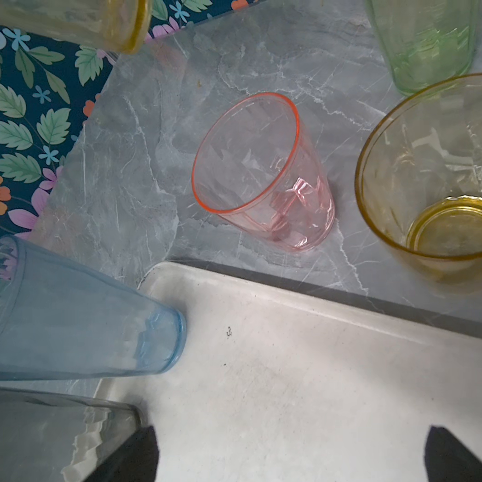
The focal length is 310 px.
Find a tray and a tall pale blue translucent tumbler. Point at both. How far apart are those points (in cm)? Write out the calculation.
Tray: at (303, 395), depth ≈ 21.8 cm
Tall pale blue translucent tumbler: at (43, 318), depth ≈ 18.5 cm
Offset across the image ≈ 16.7 cm
Depth offset = 21.8 - 18.5 = 3.3 cm
Straight-line distance = sqrt(offset across the image^2 + depth offset^2) = sqrt(16.7^2 + 3.3^2) = 17.0 cm
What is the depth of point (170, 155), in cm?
41.1
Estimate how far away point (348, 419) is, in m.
0.199
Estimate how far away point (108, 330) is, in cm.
22.5
